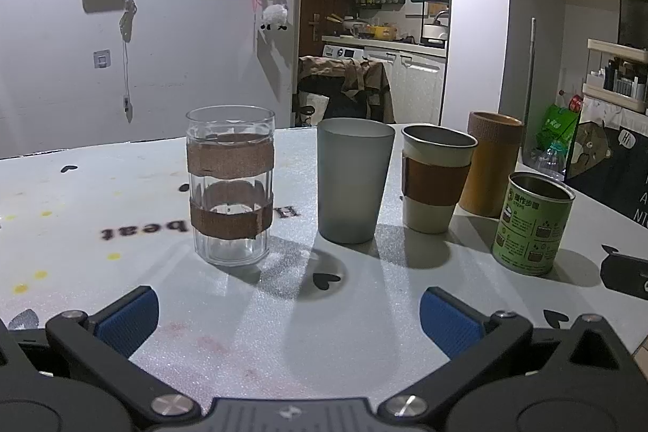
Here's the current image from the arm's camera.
the grey tumbler at x=353, y=149 end-to-end length	13 cm
the grey tumbler at x=353, y=149 width, estimated	6 cm
depth to the brown cup at x=497, y=134	41 cm
Distance (the brown cup at x=497, y=134, the grey tumbler at x=353, y=149)	20 cm
